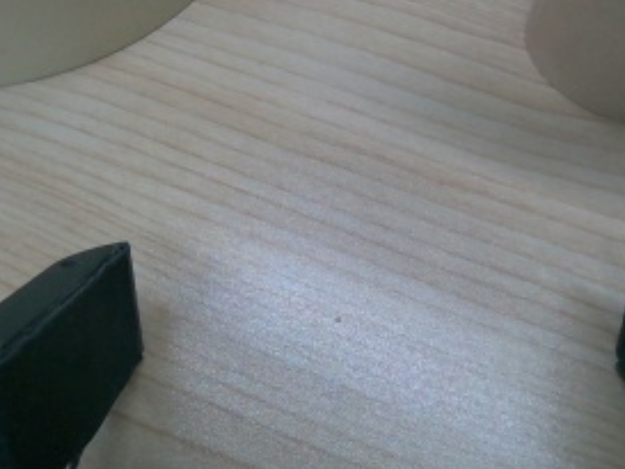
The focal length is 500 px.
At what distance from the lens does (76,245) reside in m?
0.11

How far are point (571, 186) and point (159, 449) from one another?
0.10m

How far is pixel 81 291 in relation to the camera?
69 mm

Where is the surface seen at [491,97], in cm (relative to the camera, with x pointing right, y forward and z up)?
(4.5, 12.3, 3.5)

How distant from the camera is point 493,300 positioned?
0.334ft

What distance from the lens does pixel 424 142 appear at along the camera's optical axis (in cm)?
11.9

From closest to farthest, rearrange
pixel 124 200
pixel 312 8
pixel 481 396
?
1. pixel 481 396
2. pixel 124 200
3. pixel 312 8

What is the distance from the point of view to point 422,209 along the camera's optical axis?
4.37 inches

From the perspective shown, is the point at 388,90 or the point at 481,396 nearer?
the point at 481,396

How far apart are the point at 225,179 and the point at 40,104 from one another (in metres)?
0.05

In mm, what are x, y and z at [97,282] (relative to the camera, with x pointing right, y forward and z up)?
(-31, 73, -7)

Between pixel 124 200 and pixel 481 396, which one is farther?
pixel 124 200

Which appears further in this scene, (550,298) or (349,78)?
(349,78)

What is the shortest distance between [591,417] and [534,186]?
50 millimetres

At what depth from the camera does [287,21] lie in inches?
5.41

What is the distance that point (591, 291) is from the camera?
10.1 centimetres

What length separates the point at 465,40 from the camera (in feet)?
0.43

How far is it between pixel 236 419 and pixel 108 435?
0.02 m

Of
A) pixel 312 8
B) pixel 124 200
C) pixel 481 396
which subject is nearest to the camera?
pixel 481 396

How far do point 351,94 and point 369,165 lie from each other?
0.02 metres

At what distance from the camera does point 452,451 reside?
9.1cm

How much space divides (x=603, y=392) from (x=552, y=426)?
0.041 feet

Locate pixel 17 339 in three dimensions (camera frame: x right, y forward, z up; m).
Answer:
(-0.034, 0.058, -0.012)
